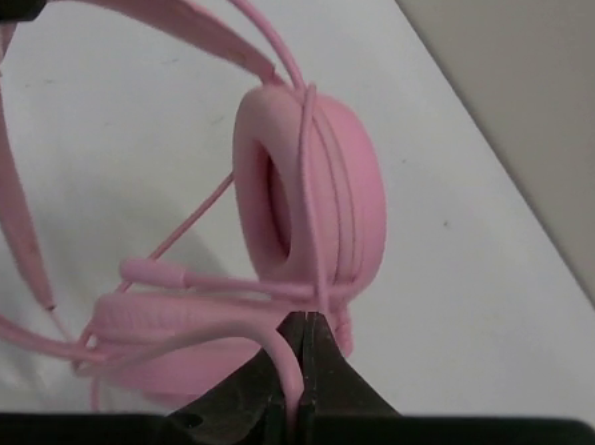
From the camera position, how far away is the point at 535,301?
0.592 m

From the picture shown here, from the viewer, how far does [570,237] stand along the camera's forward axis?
2.049ft

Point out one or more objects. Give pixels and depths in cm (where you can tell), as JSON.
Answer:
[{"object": "thin pink cord", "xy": [236, 331]}, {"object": "upright ear cup", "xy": [334, 195], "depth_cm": 19.8}, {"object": "plug sleeve", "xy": [155, 271]}]

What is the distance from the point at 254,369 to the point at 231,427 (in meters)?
0.027

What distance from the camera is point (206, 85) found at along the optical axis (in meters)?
0.481

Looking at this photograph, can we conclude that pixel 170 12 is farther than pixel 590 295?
No

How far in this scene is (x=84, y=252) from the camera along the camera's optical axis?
382 millimetres

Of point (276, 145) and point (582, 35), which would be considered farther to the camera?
point (582, 35)

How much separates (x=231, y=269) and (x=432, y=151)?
291 millimetres

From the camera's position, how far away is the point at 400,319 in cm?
49.2

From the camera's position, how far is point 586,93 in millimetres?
540

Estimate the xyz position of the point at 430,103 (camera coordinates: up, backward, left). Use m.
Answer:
(0.141, -0.621, -0.157)

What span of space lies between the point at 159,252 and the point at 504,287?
0.385 metres

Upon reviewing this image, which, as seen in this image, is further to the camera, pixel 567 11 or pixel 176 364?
pixel 567 11

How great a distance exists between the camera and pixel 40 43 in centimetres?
42.2

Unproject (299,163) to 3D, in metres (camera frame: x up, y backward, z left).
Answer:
(0.022, -0.198, -0.001)

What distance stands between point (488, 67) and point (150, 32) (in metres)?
0.375

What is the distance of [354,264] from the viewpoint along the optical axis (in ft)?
0.659
